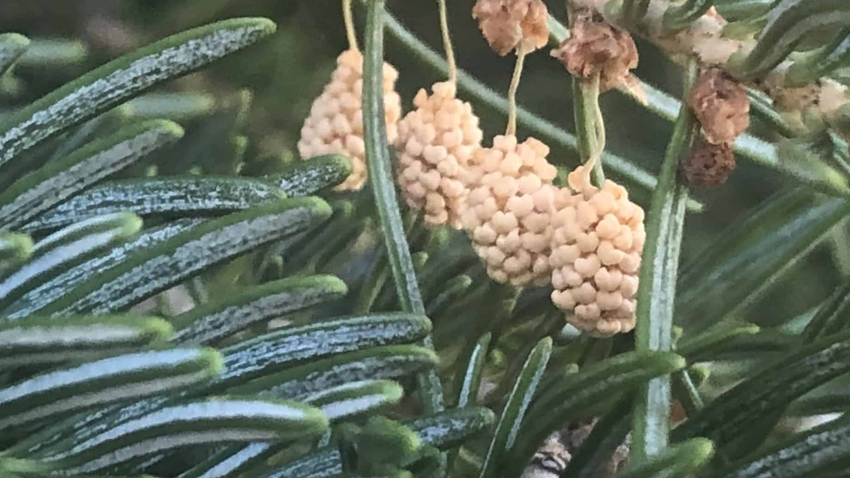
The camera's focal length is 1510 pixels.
(1) Checking: how far is the small brown bud at <512, 10> from the cluster of pollen cone at <496, 196>?
Solution: 11 mm
(2) Depth of the cluster of pollen cone from the viewer?
Solution: 93 mm
